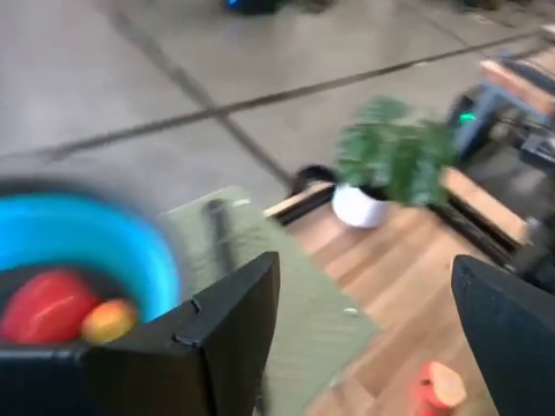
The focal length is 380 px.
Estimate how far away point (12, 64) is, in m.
2.24
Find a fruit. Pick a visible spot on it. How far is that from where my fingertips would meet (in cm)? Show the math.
Where the fingertips would meet: at (366, 276), depth ≈ 11.0 cm
Fruit: at (53, 302), depth ≈ 26.4 cm
Ahead = object depth − fingertip depth = 26.4 − 11.0 = 15.4 cm
Right of the fingertips ≈ -20.9 cm
Down from the fingertips ≈ 4.6 cm
Distance = √(ahead² + right² + down²) = √(15.4² + (-20.9)² + 4.6²) = 26.4 cm
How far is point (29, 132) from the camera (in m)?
1.90
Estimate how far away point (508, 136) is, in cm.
271.6
